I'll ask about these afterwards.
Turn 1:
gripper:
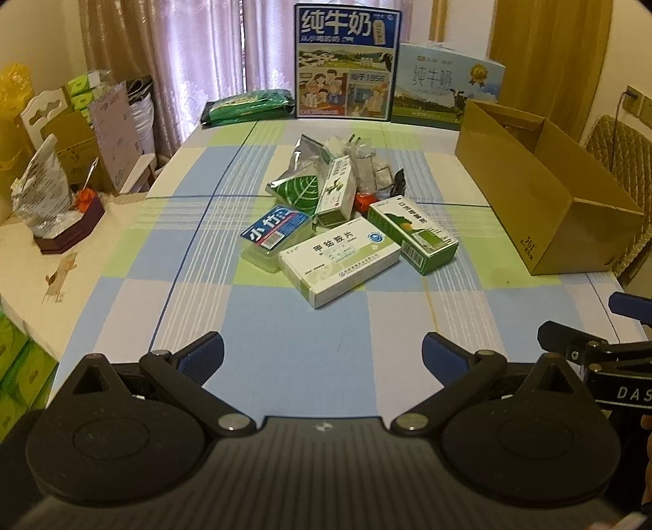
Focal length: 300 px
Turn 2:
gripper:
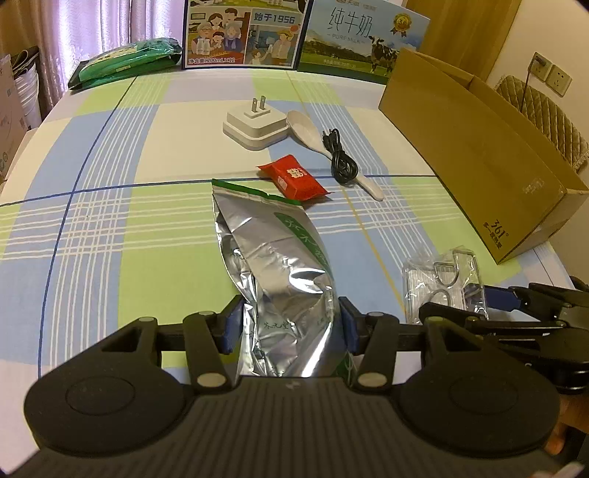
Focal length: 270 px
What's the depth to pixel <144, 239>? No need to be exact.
8 in.
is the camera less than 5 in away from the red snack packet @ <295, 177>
No.
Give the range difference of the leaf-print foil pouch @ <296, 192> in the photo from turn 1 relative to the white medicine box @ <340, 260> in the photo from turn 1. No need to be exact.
3 in.
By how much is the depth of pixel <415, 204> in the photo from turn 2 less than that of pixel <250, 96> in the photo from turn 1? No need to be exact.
13 in.
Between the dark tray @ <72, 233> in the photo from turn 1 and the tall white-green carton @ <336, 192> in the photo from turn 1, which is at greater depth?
The dark tray.
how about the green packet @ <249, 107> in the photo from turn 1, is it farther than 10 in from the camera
Yes.
